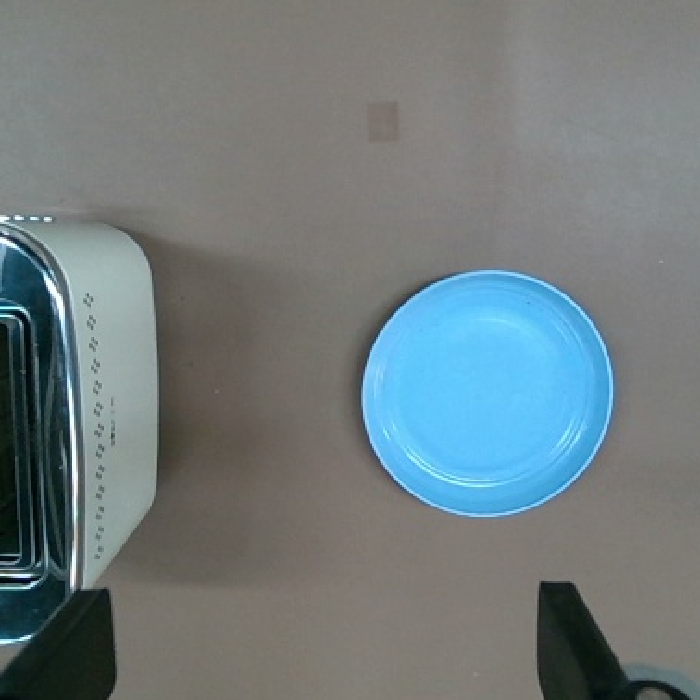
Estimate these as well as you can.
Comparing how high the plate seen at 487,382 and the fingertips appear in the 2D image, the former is higher.
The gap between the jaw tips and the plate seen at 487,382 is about 42.6 cm.
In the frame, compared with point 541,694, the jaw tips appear higher.
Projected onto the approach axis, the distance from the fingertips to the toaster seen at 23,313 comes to 22.7 cm.
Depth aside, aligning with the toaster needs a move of 18.1 cm to the left and 5.1 cm up.
